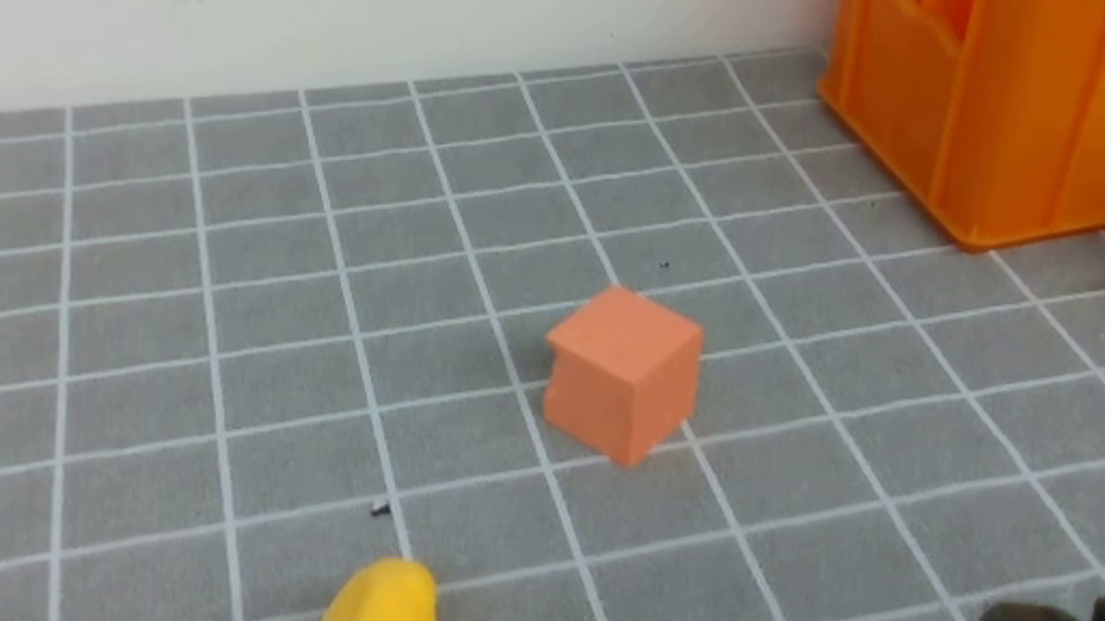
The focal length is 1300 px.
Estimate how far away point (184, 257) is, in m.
0.50
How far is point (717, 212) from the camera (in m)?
0.54
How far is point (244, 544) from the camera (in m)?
0.39
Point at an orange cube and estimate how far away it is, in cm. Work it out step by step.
Position in the image: (624, 384)
Edges: (581, 438), (659, 307)
Size in pixels = sqrt((659 - 581)^2 + (438 - 307)^2) = 152 px
Physical size ≈ 5.0 cm
Depth = focal length * physical size / size in pixels = 1300 * 5.0 / 152 = 42.8 cm
